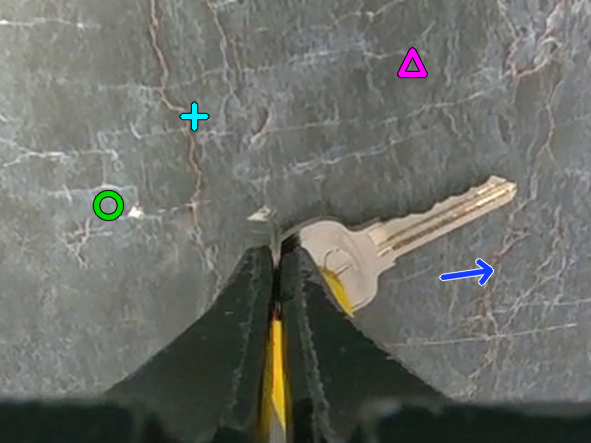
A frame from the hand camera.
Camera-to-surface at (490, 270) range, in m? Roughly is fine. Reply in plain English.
I'd estimate 0.17m.
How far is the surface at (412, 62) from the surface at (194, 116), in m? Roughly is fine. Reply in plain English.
About 0.04m apart.
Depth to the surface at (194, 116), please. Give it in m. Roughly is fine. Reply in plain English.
Depth: 0.14m.
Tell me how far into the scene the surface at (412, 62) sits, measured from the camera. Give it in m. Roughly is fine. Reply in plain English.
I'd say 0.14m.
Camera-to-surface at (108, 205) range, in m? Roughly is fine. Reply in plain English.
Maybe 0.15m.
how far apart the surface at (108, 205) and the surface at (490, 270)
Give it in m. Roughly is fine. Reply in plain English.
Looks like 0.08m.
